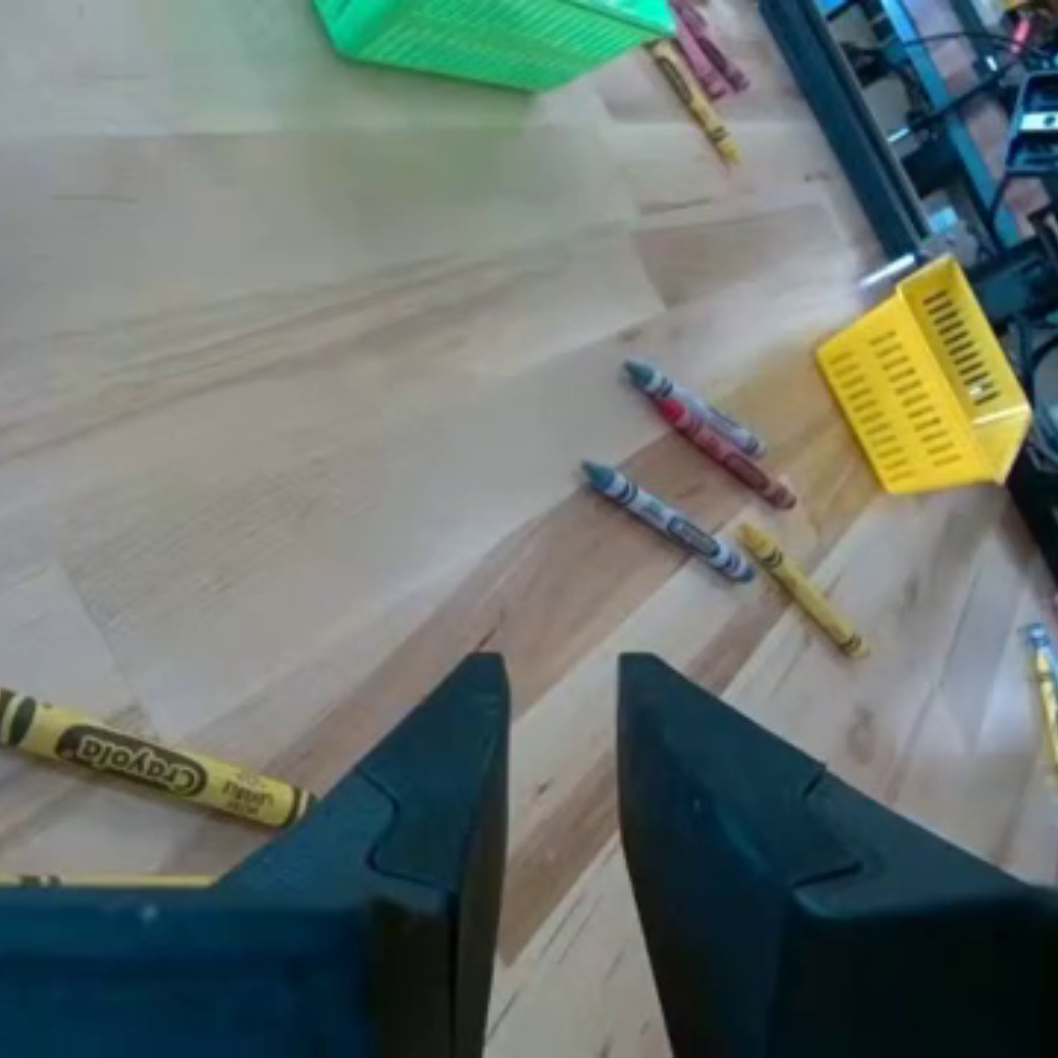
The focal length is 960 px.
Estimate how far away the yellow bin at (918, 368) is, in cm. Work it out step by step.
Real size ≈ 9.9 cm
Opposite edges: (883, 304), (974, 479)
Size in the image = √((974 - 883)² + (479 - 304)²) = 197 px
Depth = focal length · real size / size in the image = 960 · 9.9 / 197 = 48.2 cm
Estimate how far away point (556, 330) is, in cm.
34.3
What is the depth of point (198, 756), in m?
0.187
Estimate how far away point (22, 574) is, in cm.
18.2
